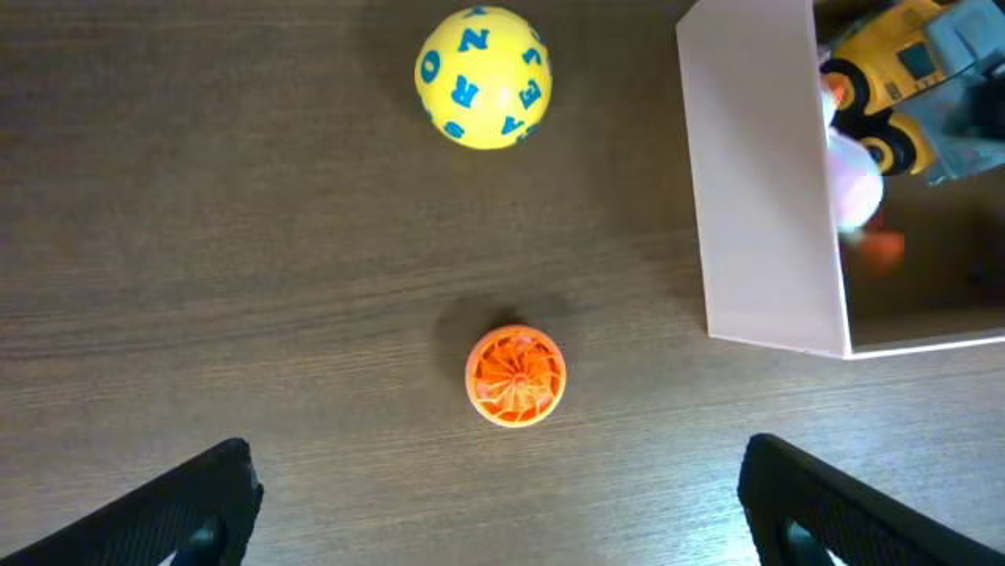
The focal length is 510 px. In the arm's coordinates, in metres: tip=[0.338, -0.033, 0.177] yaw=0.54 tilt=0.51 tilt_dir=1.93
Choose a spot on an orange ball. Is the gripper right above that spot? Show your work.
Orange ball: at (517, 374)
Where the gripper would land: (468, 365)
Gap right in the image ≈ 0.024 m
Gap up in the image ≈ -0.004 m
Image right, in the arm's axes = (cos(yaw), sin(yaw)) = (cos(0.54), sin(0.54)) = (0.858, 0.514)
Image up, in the arm's axes = (-sin(yaw), cos(yaw)) = (-0.514, 0.858)
Move = gap right × image right + gap up × image up = 0.024 × (0.858, 0.514) + (-0.004) × (-0.514, 0.858) = (0.023, 0.009) m
New position = tip + move = (0.338, -0.033) + (0.023, 0.009) = (0.361, -0.024) m
Distance to move = √(0.023² + 0.009²) = 0.025 m
Lined up (within 0.02 m)? 0.025 ≥ 0.02, so no
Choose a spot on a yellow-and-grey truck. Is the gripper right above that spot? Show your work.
Yellow-and-grey truck: at (903, 65)
Where the gripper would land: (468, 365)
Gap right in the image ≈ 0.220 m
Gap up in the image ≈ 0.157 m
Image right, in the arm's axes = (cos(yaw), sin(yaw)) = (cos(0.54), sin(0.54)) = (0.858, 0.514)
Image up, in the arm's axes = (-sin(yaw), cos(yaw)) = (-0.514, 0.858)
Move = gap right × image right + gap up × image up = 0.220 × (0.858, 0.514) + 0.157 × (-0.514, 0.858) = (0.108, 0.248) m
New position = tip + move = (0.338, -0.033) + (0.108, 0.248) = (0.446, 0.215) m
Distance to move = √(0.108² + 0.248²) = 0.270 m
Lined up (within 0.02 m)? 0.270 ≥ 0.02, so no
